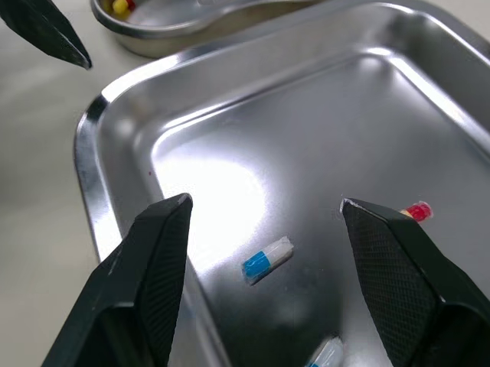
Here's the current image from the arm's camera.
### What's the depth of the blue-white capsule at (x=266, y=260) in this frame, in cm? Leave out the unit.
13.2

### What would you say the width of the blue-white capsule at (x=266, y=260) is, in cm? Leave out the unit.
1.0

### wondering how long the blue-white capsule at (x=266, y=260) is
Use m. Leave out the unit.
0.026

